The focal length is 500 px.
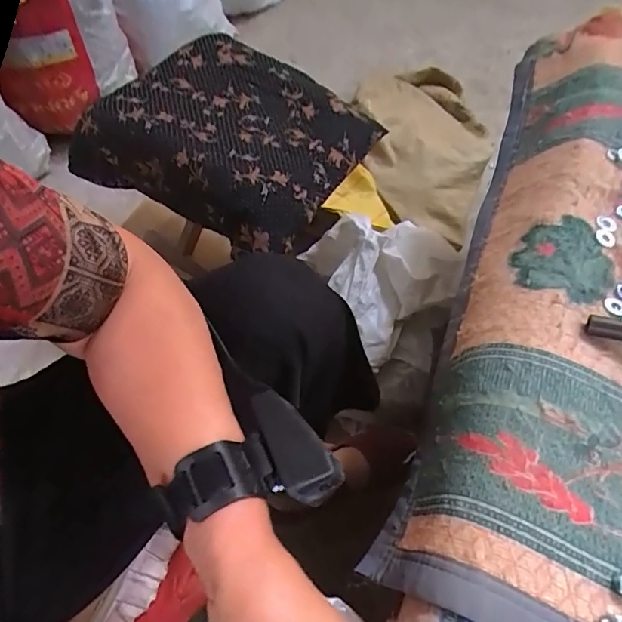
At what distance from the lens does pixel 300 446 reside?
28.8cm

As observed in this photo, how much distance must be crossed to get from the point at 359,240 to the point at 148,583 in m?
0.495

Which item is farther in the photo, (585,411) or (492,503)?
(585,411)

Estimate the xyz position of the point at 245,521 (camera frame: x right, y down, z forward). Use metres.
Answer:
(-0.034, 0.111, 0.264)

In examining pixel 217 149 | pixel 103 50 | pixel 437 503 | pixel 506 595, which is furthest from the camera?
pixel 103 50

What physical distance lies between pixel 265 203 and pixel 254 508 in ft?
1.467

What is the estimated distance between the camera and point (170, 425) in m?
0.298

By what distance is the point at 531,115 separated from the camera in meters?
0.588

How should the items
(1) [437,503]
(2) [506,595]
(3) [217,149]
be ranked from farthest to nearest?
(3) [217,149], (1) [437,503], (2) [506,595]

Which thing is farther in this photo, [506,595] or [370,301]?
[370,301]

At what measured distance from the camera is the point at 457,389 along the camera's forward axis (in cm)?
39.5

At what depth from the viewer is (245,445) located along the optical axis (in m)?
0.297

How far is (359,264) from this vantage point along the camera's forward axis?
72.5 cm

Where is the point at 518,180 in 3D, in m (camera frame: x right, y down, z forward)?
(0.224, -0.141, 0.539)

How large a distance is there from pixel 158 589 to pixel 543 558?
0.340 metres

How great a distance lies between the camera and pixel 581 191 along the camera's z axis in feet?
1.551

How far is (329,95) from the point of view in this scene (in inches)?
29.58

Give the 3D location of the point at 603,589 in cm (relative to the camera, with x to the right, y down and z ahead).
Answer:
(17.7, 16.8, 30.2)

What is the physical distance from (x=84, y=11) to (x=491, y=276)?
2.894 feet

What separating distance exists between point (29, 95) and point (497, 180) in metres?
0.900

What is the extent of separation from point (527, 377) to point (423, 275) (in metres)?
0.386

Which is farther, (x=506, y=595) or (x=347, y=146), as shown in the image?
(x=347, y=146)

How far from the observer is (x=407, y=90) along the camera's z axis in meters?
1.135
